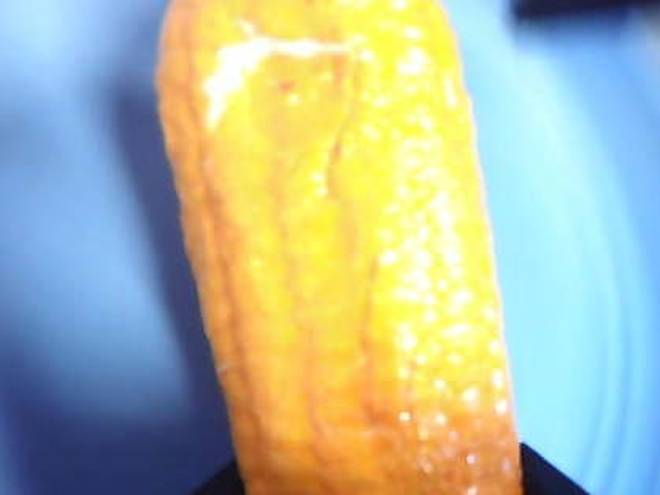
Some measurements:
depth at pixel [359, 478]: 9.2cm.
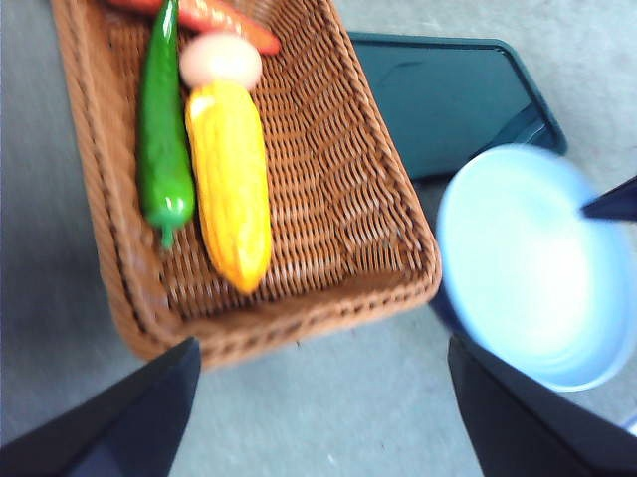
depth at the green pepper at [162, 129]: 28.2cm.
